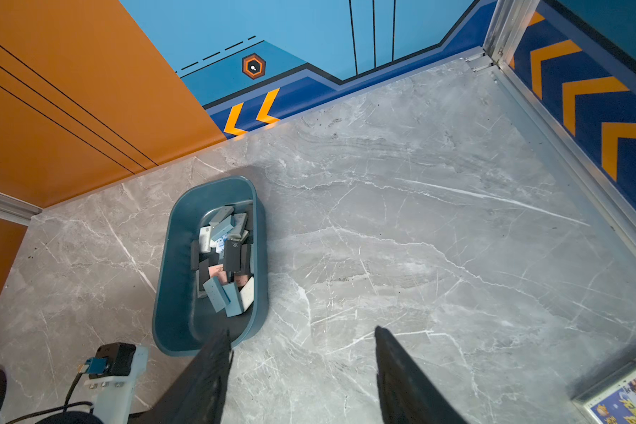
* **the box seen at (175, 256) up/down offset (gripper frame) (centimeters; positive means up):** -16.0
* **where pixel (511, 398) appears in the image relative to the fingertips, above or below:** below
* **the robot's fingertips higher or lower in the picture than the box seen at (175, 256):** lower
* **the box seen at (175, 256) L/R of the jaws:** left
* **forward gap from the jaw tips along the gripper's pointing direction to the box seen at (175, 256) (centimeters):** 25.7
